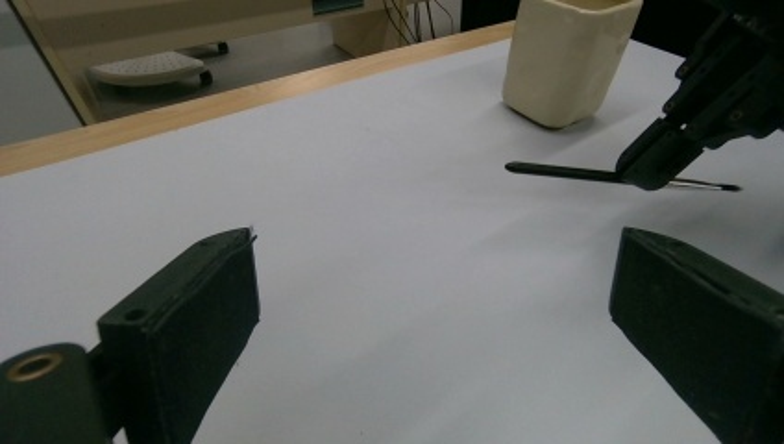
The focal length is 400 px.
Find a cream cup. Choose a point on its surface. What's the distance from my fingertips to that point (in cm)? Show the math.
Where the fingertips would meet: at (426, 248), depth ≈ 11.4 cm
Cream cup: at (566, 56), depth ≈ 33.5 cm
Forward = object depth - fingertip depth = 33.5 - 11.4 = 22.1 cm
Right of the fingertips ≈ 13.6 cm
Down from the fingertips ≈ -14.6 cm
Distance = √(forward² + right² + down²) = √(22.1² + 13.6² + (-14.6)²) = 29.8 cm
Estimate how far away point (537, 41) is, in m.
0.349
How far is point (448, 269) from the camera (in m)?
0.261
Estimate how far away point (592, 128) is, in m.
0.390
